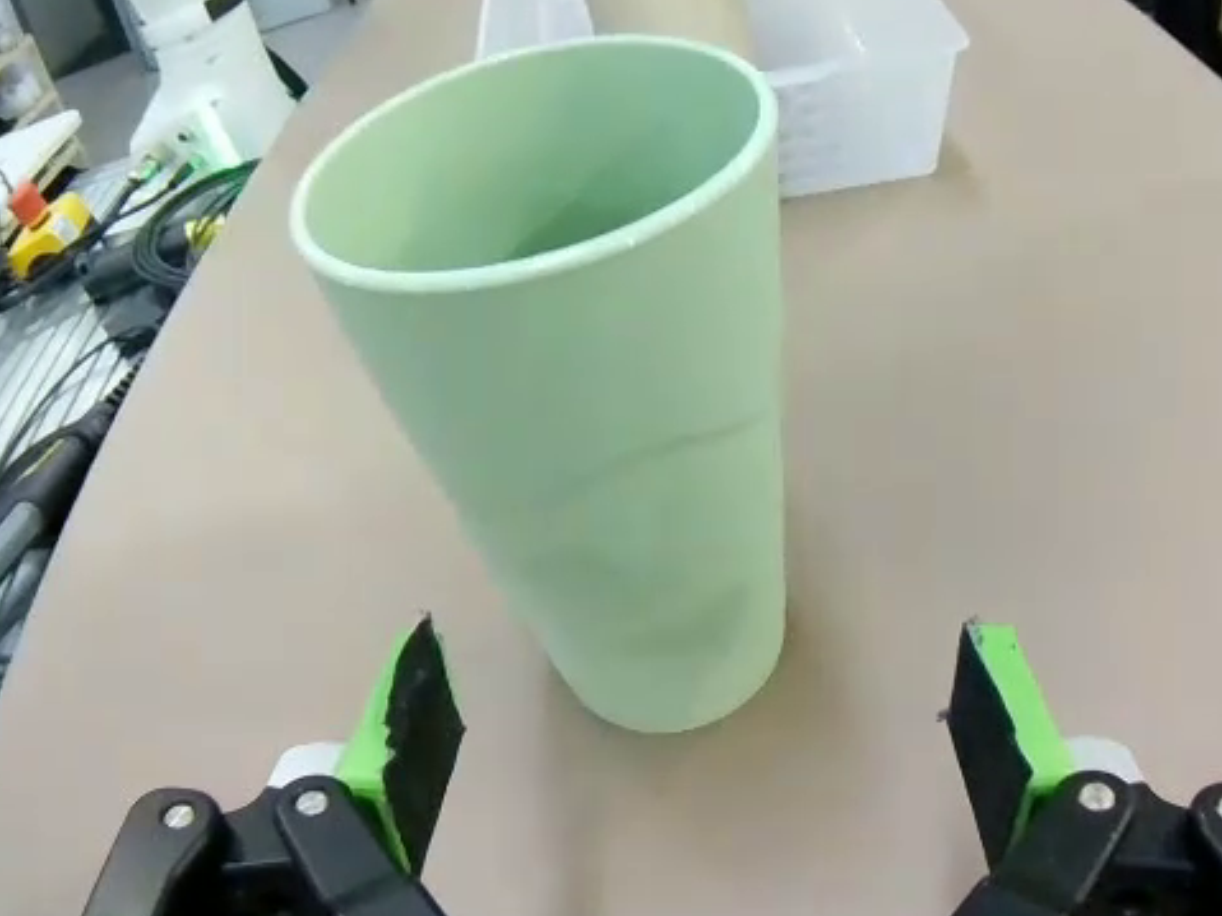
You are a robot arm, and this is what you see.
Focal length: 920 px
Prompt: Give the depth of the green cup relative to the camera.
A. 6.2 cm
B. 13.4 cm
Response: B

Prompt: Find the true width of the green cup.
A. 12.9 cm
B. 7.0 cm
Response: B

